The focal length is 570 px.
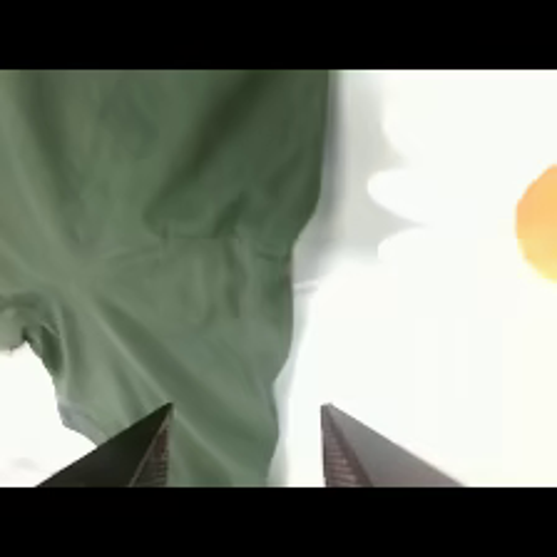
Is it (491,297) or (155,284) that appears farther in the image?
(155,284)

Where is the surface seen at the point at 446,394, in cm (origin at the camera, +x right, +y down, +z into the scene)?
(7.3, 3.0, 20.3)

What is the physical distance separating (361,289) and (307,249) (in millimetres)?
23

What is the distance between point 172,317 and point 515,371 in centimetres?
14.2

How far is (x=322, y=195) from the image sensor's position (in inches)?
7.17

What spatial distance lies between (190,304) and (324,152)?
0.310 feet

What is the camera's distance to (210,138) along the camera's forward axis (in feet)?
0.63

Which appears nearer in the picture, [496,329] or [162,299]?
[496,329]

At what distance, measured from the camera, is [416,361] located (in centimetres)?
20.1

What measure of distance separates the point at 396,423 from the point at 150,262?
4.81 inches

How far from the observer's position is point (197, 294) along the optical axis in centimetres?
23.5

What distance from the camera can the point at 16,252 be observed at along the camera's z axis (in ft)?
1.02

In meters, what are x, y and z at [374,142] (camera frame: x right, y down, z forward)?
(0.037, -0.047, 0.162)

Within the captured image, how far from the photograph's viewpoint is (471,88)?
14.0 cm

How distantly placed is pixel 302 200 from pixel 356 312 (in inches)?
1.78

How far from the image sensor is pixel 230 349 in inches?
9.85

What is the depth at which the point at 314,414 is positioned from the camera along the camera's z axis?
251 mm

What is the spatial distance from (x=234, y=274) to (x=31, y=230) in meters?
0.12

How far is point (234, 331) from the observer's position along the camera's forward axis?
9.52 inches

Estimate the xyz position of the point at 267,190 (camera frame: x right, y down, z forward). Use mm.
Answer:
(9, -40, 192)
